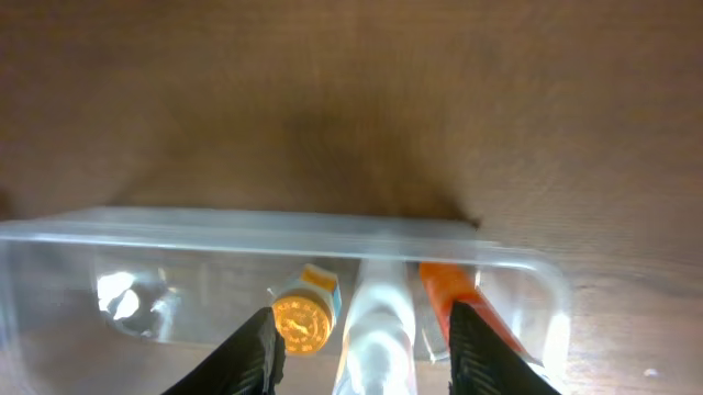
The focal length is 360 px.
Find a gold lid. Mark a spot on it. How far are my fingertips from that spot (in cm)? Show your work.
Where the fingertips would meet: pixel (347, 326), depth ≈ 9.5 cm
Gold lid: pixel (303, 324), depth ≈ 21.2 cm
Ahead = object depth - fingertip depth = 21.2 - 9.5 = 11.7 cm
Right of the fingertips ≈ -2.6 cm
Down from the fingertips ≈ 4.1 cm
Distance = √(ahead² + right² + down²) = √(11.7² + (-2.6)² + 4.1²) = 12.7 cm
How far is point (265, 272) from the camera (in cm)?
27.0
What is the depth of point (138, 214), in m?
0.270
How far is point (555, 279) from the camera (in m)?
0.250
